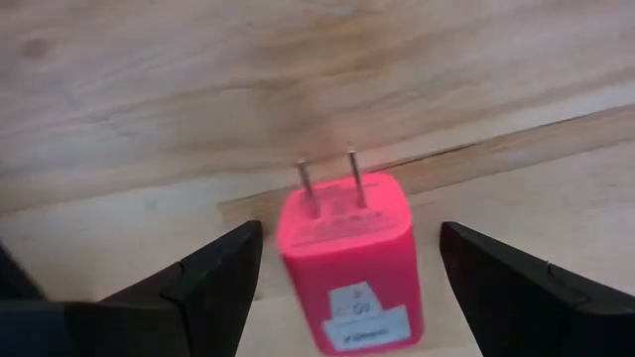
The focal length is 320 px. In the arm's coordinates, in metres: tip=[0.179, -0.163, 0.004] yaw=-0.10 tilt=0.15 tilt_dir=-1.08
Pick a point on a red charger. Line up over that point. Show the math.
Red charger: pixel (349, 260)
Where the gripper would land: (349, 237)
Gap right in the picture ≈ -0.006 m
Gap up in the picture ≈ 0.018 m (measured in the arm's xy plane; from this camera angle, the point appears below the landing spot)
Picture right, in the arm's axes = (cos(yaw), sin(yaw)) = (cos(-0.10), sin(-0.10)) = (0.995, -0.100)
Picture up, in the arm's axes = (-sin(yaw), cos(yaw)) = (0.100, 0.995)
Move = gap right · picture right + gap up · picture up = -0.006 · (0.995, -0.100) + 0.018 · (0.100, 0.995) = (-0.004, 0.019) m
Goal = tip + move = (0.179, -0.163) + (-0.004, 0.019) = (0.175, -0.144) m
Length of the move = √((-0.004)² + 0.019²) = 0.019 m
Lined up before moving (within 0.02 m)? 0.019 < 0.02, so yes
